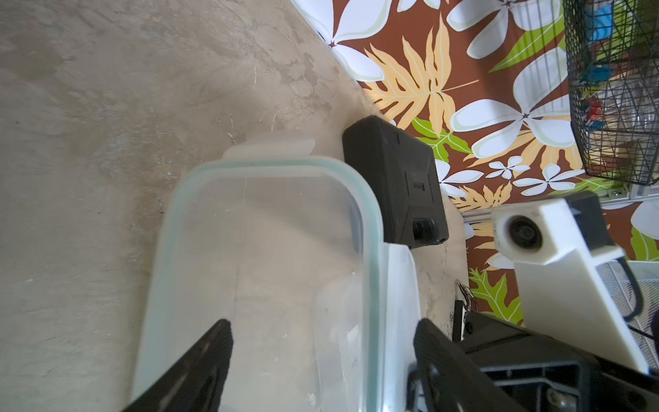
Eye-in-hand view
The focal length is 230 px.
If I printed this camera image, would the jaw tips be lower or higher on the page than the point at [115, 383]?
Higher

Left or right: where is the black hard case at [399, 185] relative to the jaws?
Right

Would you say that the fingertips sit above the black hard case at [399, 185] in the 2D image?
No

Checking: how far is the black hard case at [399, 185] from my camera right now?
33.7 centimetres

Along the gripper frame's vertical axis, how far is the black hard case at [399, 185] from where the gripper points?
Down by 4.3 centimetres

